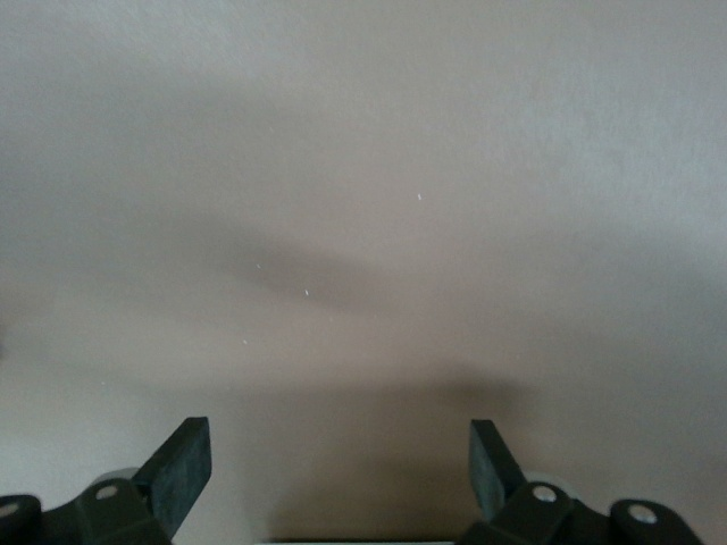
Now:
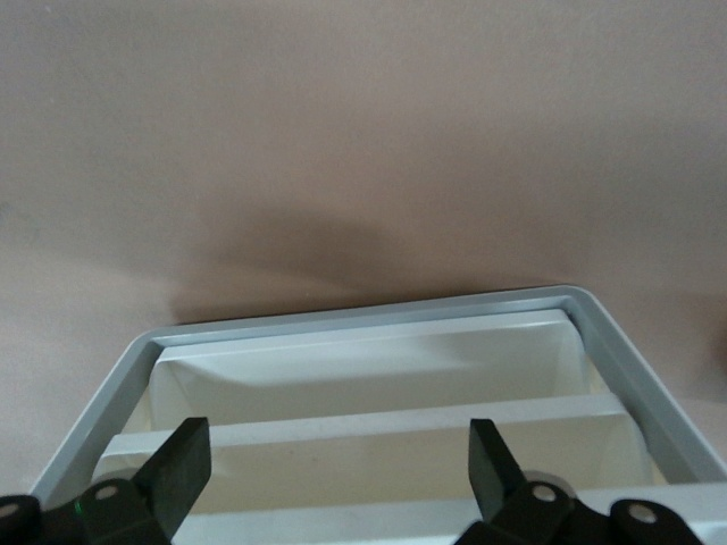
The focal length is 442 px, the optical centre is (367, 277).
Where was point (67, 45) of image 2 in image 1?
[251, 362]
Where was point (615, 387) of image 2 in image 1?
out of view
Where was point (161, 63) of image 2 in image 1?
[311, 377]
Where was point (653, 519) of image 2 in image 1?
on the gripper
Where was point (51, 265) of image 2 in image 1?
hidden
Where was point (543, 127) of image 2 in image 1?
[568, 437]
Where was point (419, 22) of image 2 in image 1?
[488, 374]
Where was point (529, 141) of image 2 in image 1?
[558, 445]
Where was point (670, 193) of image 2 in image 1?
[661, 486]
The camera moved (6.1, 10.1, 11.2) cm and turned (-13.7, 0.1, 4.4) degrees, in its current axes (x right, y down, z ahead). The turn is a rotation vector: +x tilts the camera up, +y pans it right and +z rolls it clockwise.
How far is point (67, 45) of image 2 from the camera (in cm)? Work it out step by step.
In image 1: (251, 362)
Lens distortion: small
With the camera's turn undone = (251, 362) rotated by (13.7, -0.1, -4.4) degrees = (255, 264)
Shift in y = 264 - 45 = 219 px
Pixels from centre = 264 - 277 = -13 px
Depth = (focal length * move down - pixels from centre * move ahead) / shift = (442 * 10.1 - (-13) * 11.2) / 219 = (4464.2 - (-145.6)) / 219 = 4609.8 / 219 = 21.0 cm
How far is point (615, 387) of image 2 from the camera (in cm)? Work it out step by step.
In image 1: out of view, so can't triangulate
Depth: about 21.2 cm
